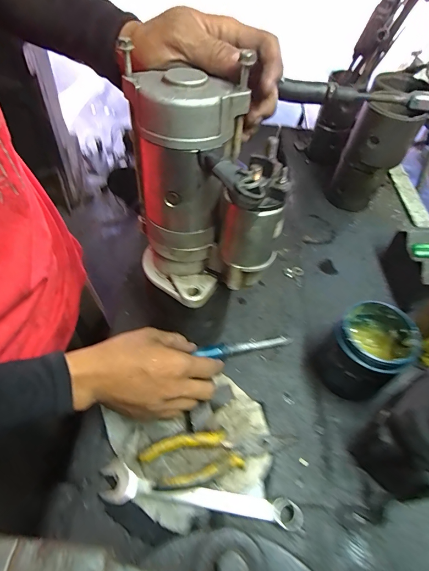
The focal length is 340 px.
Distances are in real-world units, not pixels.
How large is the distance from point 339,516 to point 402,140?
0.49 metres

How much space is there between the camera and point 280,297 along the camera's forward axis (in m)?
0.55

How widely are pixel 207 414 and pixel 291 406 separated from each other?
123 millimetres

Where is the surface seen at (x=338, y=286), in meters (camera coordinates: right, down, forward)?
(0.209, 0.001, 0.572)

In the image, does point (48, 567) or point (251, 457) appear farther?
point (251, 457)

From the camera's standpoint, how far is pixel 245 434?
1.305 feet

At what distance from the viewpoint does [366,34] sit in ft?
1.96

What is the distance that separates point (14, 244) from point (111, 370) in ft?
0.53

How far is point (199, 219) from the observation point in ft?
1.08

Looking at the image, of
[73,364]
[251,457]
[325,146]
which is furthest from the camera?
[325,146]

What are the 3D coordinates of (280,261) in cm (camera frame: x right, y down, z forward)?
(11.7, -4.3, 59.7)

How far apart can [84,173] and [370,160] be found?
1.93 meters

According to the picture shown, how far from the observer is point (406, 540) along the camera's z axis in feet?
1.16

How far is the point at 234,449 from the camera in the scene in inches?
14.81

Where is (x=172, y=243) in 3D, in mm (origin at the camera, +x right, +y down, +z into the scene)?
(-42, -42, 342)

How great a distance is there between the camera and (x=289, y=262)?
1.953ft

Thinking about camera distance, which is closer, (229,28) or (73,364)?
(229,28)

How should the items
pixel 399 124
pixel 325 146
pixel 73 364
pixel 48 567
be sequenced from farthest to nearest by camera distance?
pixel 325 146, pixel 399 124, pixel 73 364, pixel 48 567

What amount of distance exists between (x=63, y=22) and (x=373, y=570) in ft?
1.97

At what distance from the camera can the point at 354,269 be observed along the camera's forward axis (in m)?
0.59

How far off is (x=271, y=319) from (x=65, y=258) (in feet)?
1.06

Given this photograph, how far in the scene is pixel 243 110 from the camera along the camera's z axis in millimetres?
272

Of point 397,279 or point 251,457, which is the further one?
point 397,279
